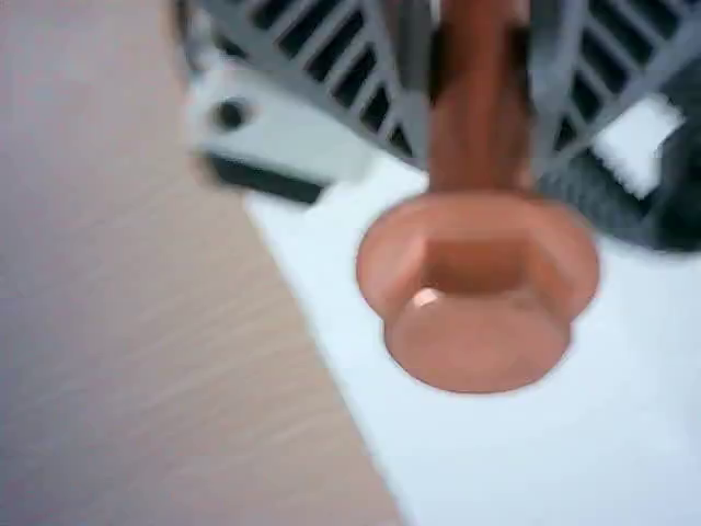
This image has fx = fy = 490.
Seen from the camera, the spot at [448, 483] lies at a depth of 38 centimeters.
The vector from the spot at [491, 491] to the spot at [448, 483] has a length of 4 centimeters.
The estimated depth of the spot at [491, 491] from the camera is 38 centimeters.
